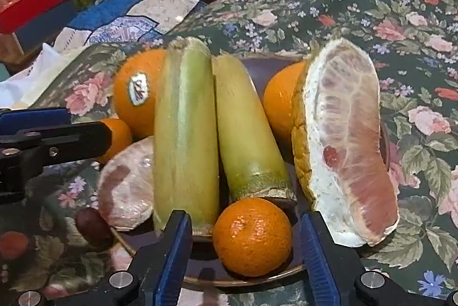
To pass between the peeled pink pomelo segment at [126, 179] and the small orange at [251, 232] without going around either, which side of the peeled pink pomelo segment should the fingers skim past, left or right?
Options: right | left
right
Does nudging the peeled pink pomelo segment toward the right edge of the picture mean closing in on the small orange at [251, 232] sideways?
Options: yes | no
yes
